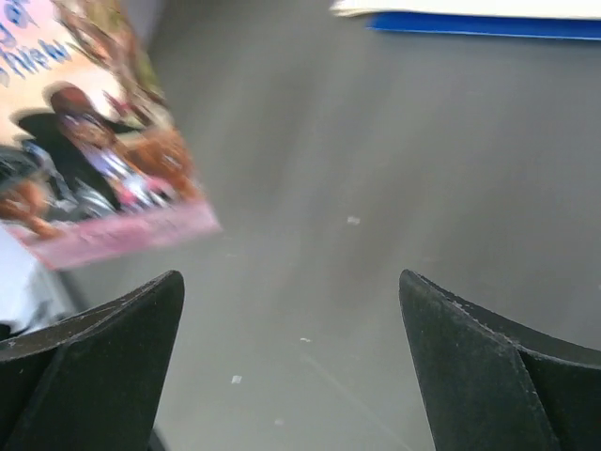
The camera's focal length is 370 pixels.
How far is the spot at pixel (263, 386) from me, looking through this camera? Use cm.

32.4

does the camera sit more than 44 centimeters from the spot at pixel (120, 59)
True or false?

false

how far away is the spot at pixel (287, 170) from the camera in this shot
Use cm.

36.6

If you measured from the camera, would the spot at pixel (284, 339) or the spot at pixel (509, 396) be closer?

spot at pixel (509, 396)

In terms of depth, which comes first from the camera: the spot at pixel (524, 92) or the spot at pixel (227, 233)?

spot at pixel (524, 92)

